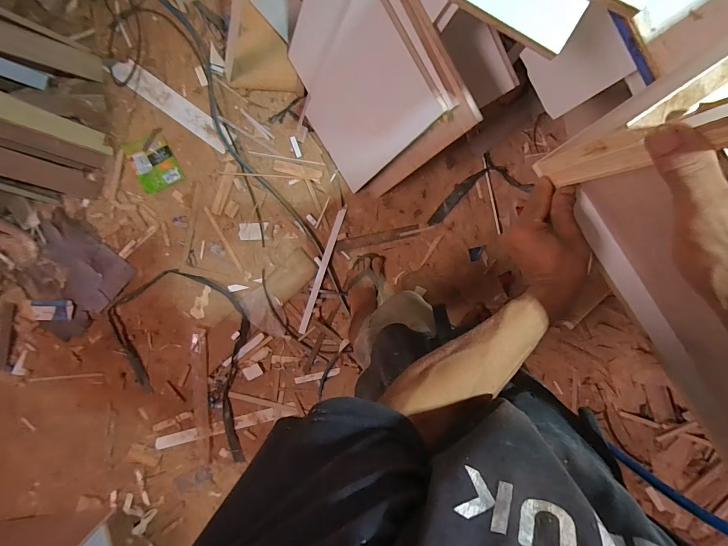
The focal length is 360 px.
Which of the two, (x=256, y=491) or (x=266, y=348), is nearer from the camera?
(x=256, y=491)

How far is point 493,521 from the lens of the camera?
0.198 meters

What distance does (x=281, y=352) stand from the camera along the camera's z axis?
4.325 feet

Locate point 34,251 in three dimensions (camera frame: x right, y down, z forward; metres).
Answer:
(-1.218, -0.079, 1.323)

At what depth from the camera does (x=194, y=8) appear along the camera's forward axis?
1.190 meters

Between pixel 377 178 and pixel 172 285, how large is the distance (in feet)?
2.749

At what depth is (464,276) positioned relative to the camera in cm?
123.3

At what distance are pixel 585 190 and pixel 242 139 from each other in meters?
1.109

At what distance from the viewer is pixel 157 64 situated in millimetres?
1215

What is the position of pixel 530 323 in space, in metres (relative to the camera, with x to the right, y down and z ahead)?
(0.169, 0.051, 0.362)

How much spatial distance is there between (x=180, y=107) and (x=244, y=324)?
2.581 ft

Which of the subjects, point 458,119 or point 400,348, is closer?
point 400,348

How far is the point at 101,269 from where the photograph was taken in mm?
1317

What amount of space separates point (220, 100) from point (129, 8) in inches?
16.88

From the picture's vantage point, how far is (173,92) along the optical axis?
123.6 centimetres

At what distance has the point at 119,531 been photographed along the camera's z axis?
4.692 ft

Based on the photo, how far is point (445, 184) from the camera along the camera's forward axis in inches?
47.21

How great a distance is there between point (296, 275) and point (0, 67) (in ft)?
3.477

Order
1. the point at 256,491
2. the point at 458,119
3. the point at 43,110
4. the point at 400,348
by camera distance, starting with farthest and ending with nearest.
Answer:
the point at 43,110
the point at 458,119
the point at 400,348
the point at 256,491

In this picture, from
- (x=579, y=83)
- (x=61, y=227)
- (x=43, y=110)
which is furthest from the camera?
(x=61, y=227)

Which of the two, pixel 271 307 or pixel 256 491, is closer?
pixel 256 491

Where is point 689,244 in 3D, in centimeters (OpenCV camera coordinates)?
(19.5, -1.7, 21.5)

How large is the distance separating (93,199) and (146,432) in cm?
91.0
